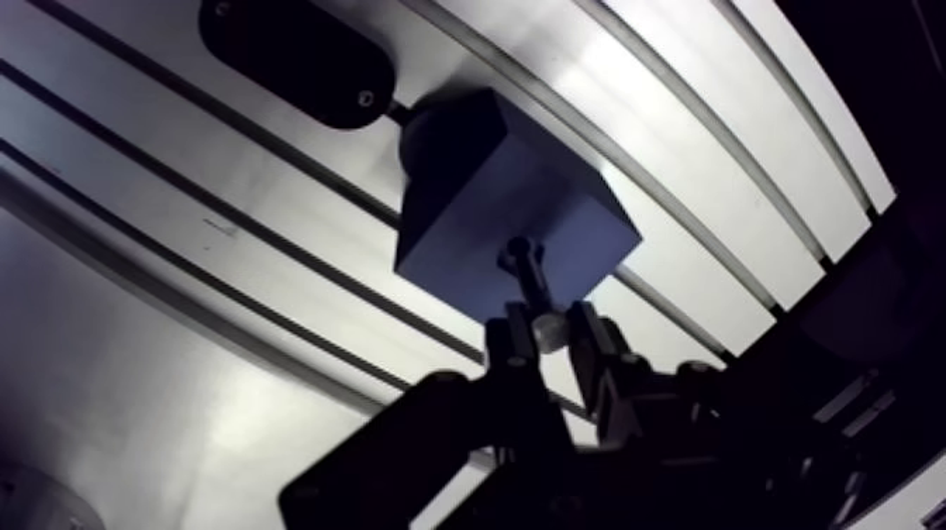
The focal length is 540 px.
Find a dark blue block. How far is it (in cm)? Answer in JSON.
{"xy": [500, 186], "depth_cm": 20.0}
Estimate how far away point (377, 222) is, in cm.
28.7
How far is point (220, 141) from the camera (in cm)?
25.8
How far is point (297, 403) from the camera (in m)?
0.348
